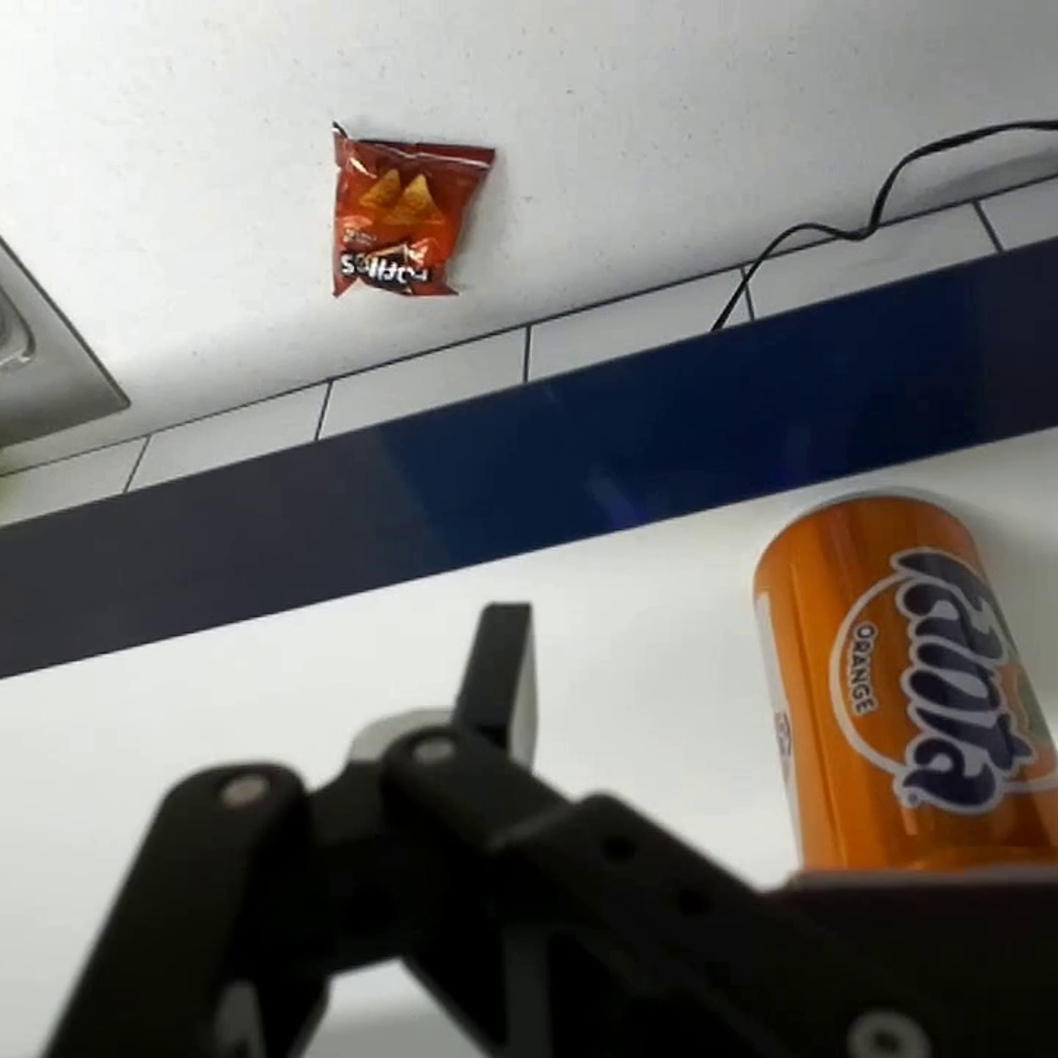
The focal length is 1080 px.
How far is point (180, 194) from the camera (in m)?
0.894
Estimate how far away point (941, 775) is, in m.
0.190
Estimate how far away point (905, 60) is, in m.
0.820
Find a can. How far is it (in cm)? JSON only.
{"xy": [922, 766], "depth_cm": 19.2}
